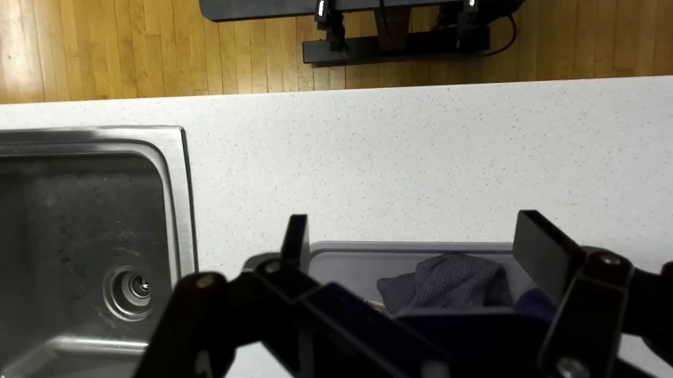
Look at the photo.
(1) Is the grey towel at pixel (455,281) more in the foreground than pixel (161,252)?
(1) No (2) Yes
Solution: 2
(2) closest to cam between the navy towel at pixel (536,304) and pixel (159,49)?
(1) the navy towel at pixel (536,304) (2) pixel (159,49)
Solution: 1
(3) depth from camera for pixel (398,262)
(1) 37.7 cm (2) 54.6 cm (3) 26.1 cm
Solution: 2
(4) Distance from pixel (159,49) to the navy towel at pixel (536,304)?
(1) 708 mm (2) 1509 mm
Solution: 2
